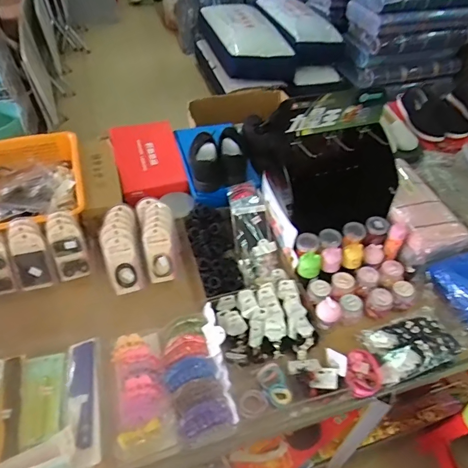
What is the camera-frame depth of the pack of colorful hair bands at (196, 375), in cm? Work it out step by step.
Opposite edges: (188, 317), (208, 443)
True size across the line of sight ≈ 25.9 cm
Apparent size = √((208 - 188)² + (443 - 317)²) = 128 px
Focal length ≈ 390 px
Distance from the camera = focal length · true size / apparent size = 390 · 25.9 / 128 = 78.9 cm
